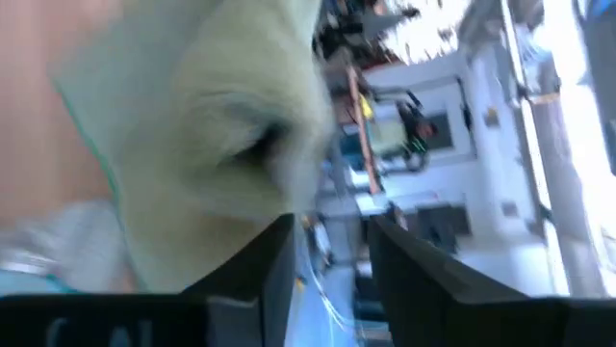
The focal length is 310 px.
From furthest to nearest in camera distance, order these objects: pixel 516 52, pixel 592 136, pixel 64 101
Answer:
pixel 516 52 > pixel 592 136 > pixel 64 101

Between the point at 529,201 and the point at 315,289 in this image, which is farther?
the point at 529,201

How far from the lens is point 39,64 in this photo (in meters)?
0.28

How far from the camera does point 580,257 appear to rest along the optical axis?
3.19 metres

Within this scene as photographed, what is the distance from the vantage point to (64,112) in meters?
0.29

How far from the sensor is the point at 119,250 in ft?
1.02

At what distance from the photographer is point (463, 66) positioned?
3.88 m

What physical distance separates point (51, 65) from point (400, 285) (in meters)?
0.35

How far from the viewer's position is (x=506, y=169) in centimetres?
388.1

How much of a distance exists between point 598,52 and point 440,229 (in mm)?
1972

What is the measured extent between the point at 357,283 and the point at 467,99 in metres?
2.87

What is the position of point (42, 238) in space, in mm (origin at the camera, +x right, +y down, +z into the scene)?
(-210, 52, 244)

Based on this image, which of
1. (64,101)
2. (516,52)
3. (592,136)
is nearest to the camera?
(64,101)

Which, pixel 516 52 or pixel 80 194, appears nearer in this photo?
pixel 80 194

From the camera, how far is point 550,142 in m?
3.31

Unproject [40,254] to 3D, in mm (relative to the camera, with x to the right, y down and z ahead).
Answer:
(-206, 63, 237)

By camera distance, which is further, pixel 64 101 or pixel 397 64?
pixel 397 64

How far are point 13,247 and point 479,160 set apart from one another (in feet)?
14.41

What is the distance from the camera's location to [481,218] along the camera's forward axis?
3989 mm

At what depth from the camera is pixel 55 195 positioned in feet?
0.89

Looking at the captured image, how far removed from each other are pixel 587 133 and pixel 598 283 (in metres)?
1.49

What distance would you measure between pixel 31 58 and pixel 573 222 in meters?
4.22

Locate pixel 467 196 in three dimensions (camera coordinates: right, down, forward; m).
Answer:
(2.016, 0.304, 3.981)
